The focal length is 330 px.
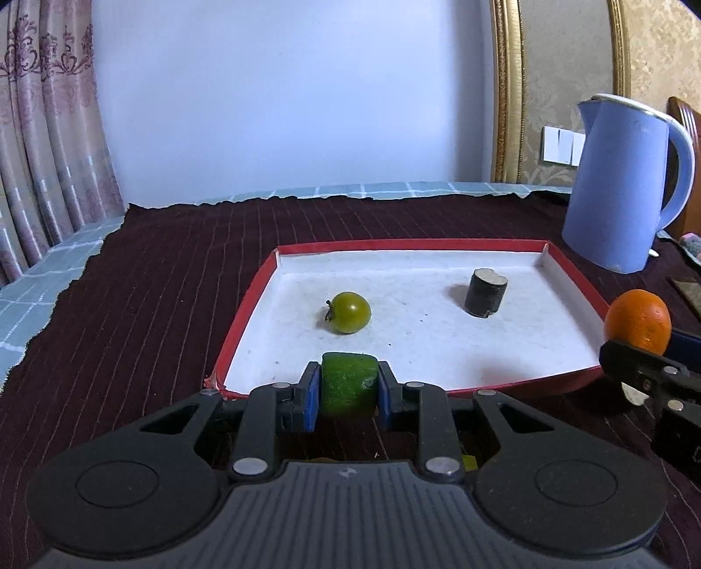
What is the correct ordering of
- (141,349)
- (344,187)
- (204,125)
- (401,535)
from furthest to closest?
(204,125) → (344,187) → (141,349) → (401,535)

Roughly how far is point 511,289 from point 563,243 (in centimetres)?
18.3

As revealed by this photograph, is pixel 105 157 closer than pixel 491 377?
No

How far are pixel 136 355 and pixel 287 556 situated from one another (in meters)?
0.294

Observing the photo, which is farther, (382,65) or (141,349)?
(382,65)

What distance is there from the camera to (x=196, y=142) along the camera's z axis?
0.836 m

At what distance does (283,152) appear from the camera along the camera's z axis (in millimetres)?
843

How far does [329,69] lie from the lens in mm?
699

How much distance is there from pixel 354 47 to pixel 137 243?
67.6 centimetres

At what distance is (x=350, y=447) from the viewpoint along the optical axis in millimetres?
189

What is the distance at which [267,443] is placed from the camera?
0.069 meters

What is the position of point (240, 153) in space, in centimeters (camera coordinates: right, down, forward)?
(-30.8, -39.7, 85.2)

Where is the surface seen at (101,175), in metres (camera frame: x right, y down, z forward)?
(-0.876, -0.414, 0.871)

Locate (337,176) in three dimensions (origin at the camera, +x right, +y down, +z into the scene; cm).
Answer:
(-2.9, -31.8, 87.1)

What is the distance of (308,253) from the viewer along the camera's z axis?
340mm

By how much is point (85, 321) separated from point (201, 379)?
0.215m

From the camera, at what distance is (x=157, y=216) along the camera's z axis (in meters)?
0.573

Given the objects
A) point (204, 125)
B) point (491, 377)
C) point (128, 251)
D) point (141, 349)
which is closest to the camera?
point (491, 377)

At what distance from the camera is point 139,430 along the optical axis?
66 millimetres

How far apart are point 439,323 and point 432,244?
0.318 feet

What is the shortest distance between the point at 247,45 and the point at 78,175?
70.6 centimetres

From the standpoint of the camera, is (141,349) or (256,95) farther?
(256,95)

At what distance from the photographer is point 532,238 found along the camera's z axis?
0.410 m
